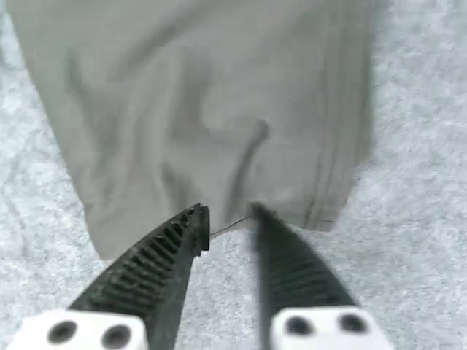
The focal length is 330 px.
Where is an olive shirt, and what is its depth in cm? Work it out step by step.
Location: (204, 109)
Edge pixels: (53, 129), (370, 129)
Size in the image = 370 - 53 = 317 px
True size ≈ 19.2 cm
Depth = focal length * true size / size in the image = 330 * 19.2 / 317 = 20.0 cm
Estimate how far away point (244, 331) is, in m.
0.253
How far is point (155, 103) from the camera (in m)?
0.194
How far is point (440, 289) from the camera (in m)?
0.244
